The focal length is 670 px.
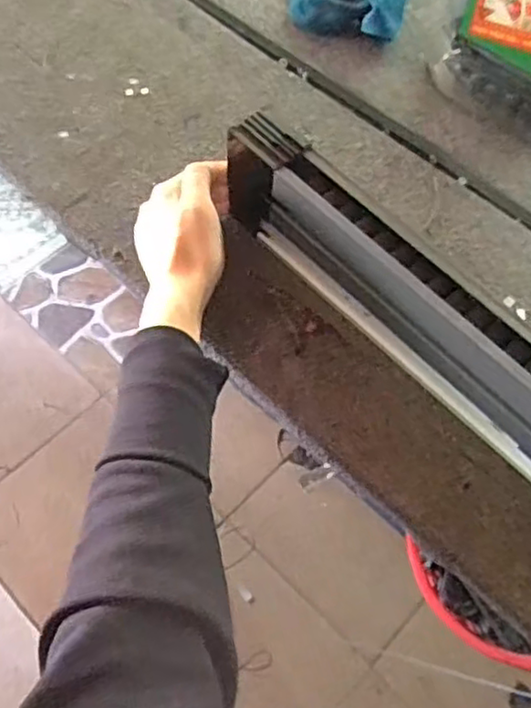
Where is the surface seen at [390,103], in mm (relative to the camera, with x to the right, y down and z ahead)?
(112, -223, 591)

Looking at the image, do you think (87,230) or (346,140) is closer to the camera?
(87,230)

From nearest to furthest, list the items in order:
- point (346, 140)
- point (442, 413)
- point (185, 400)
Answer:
point (185, 400), point (442, 413), point (346, 140)

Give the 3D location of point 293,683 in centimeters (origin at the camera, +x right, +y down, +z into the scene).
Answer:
(5.3, 62.0, 126.1)

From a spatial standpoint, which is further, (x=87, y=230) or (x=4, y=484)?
(x=4, y=484)

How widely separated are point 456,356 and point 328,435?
0.328 ft

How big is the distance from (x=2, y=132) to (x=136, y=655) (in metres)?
0.44

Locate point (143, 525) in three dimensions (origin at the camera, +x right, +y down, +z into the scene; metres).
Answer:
(-0.060, 0.085, 0.333)

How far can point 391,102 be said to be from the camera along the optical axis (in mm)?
592

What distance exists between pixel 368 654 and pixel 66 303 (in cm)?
102.7

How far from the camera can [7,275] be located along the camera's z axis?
5.322 feet

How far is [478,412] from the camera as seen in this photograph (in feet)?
1.42

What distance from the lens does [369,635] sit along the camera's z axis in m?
1.30

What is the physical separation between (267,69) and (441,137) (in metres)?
0.17

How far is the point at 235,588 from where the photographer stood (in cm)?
132.8

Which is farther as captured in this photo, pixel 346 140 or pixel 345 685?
pixel 345 685

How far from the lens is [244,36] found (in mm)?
623

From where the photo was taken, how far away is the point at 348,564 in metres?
1.36

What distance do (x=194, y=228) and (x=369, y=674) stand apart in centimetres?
111.4

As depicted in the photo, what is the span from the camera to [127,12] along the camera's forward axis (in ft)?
2.08

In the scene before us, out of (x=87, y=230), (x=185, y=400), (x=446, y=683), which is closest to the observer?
(x=185, y=400)

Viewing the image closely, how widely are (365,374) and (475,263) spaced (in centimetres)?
13.9

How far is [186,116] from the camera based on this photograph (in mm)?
572
